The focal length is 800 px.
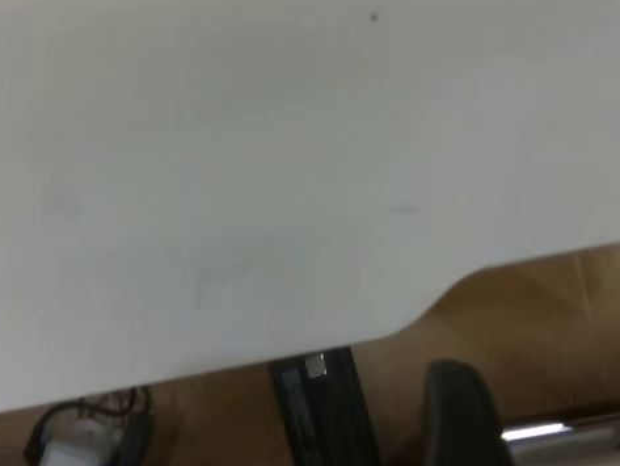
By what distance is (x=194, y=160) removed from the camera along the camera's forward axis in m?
0.401

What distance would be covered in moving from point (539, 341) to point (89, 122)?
108.7 cm

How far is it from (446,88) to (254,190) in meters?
0.109

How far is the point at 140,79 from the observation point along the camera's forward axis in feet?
1.332

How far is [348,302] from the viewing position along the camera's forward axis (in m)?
0.392

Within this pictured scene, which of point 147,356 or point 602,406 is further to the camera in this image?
point 602,406

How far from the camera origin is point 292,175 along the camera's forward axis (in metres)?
0.400

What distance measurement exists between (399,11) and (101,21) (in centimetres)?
15.1

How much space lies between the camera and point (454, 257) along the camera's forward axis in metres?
0.395

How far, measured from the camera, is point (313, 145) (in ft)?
1.320

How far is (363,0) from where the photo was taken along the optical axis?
411mm

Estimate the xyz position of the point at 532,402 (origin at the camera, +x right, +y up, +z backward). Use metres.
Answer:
(0.366, -0.279, -1.336)

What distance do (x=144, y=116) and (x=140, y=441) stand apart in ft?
3.299

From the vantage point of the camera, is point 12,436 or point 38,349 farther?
point 12,436

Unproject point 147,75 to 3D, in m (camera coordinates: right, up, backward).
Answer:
(-0.082, 0.080, -0.406)

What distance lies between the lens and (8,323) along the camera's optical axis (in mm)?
391

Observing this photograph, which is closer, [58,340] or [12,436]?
[58,340]

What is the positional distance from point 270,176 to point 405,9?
10.9 cm

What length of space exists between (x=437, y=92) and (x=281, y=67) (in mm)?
80

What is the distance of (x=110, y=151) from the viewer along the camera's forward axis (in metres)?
0.402

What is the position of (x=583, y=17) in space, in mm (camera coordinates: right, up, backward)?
(137, 108, -410)
